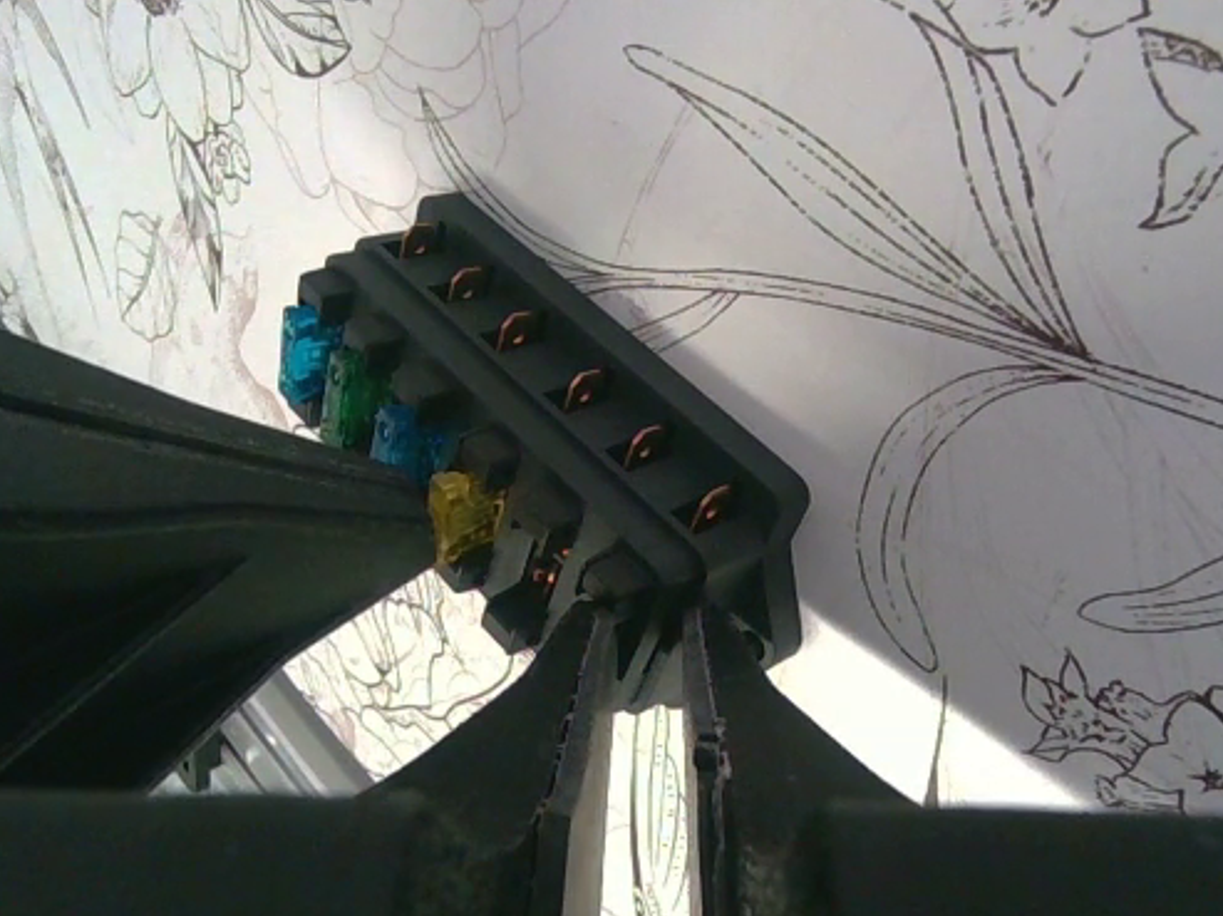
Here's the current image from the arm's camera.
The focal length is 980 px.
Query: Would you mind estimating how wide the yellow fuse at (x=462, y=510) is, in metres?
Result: 0.01 m
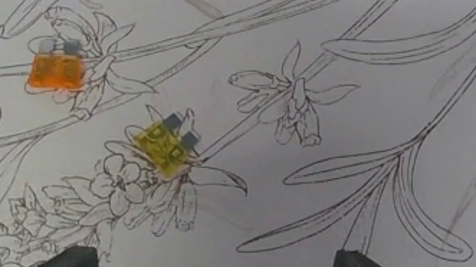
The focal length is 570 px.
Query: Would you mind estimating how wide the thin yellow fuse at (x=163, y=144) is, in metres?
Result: 0.02 m
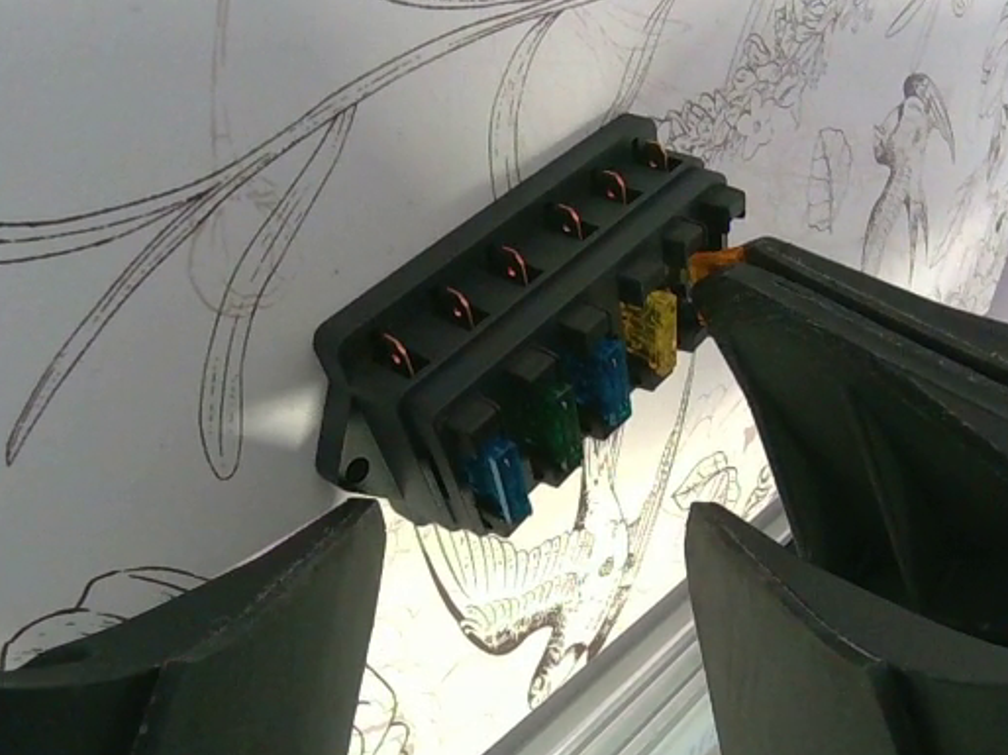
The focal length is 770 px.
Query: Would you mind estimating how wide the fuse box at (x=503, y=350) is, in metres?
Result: 0.05 m
